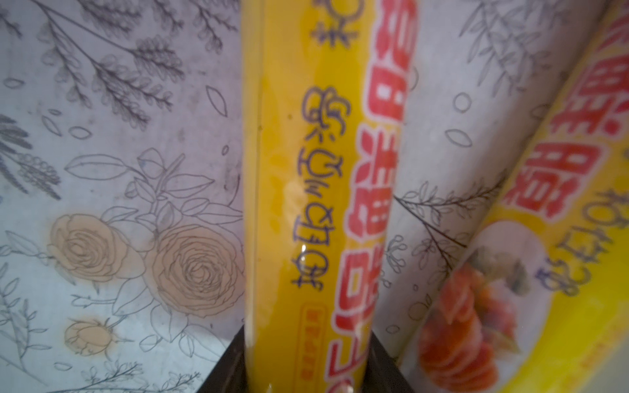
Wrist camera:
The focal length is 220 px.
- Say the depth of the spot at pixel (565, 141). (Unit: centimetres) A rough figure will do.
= 6
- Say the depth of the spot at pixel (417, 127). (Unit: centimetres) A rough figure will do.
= 8
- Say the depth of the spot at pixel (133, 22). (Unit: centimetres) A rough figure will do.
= 7
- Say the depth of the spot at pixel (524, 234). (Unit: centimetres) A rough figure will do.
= 6
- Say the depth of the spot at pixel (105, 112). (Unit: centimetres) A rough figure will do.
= 7
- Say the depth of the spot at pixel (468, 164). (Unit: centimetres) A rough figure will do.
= 8
